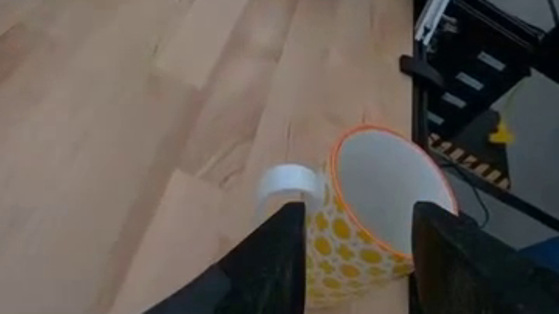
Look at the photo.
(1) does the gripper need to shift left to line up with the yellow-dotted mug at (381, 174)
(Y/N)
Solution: N
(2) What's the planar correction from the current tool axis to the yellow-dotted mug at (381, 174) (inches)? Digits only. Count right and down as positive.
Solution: 1.1, 2.8
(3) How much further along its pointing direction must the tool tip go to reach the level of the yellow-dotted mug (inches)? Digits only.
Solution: 7.5
